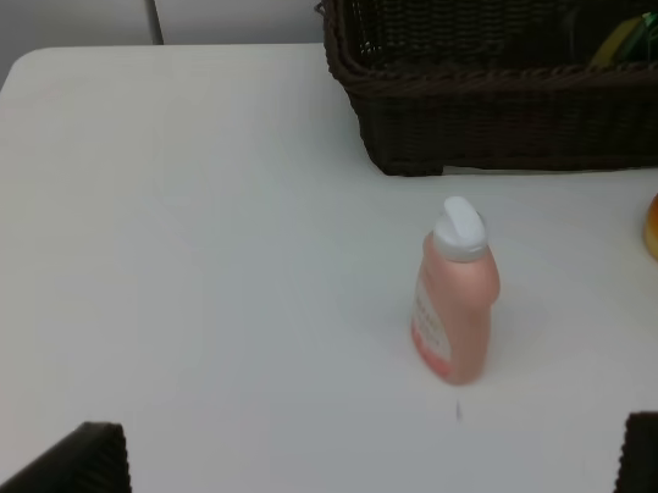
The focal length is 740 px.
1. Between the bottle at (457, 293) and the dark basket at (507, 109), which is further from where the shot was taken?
dark basket
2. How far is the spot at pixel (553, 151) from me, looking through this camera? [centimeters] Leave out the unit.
52.4
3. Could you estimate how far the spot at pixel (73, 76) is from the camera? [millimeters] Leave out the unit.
646
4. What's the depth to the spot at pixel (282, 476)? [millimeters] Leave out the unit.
392
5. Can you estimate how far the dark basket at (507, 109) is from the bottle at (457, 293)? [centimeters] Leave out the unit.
17.2
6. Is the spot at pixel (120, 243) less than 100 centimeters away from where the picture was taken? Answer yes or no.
yes
